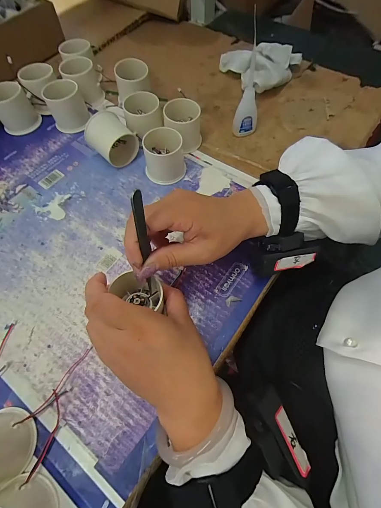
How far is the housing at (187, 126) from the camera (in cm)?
36.7
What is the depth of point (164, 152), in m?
0.32
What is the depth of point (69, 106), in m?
0.35
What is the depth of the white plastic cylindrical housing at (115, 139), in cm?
35.3
